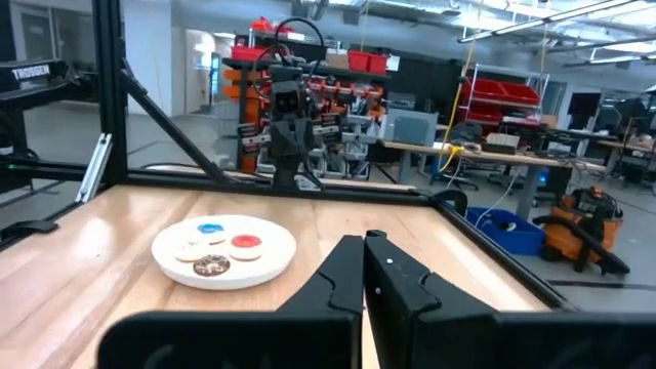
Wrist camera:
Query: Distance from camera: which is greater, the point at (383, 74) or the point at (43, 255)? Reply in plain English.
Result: When the point at (383, 74) and the point at (43, 255) are compared by camera distance, the farther is the point at (383, 74).
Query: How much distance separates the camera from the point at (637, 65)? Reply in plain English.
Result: The camera depth at the point at (637, 65) is 4.56 meters.
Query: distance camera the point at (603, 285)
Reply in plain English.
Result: Measured from the camera, the point at (603, 285) is 2.22 meters away.
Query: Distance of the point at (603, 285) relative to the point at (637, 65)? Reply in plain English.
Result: Measured in 3D, the distance from the point at (637, 65) to the point at (603, 285) is 4.10 meters.
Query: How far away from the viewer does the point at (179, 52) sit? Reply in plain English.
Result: As far as I can tell, the point at (179, 52) is 4.32 meters from the camera.
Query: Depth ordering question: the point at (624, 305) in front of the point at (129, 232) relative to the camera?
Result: No
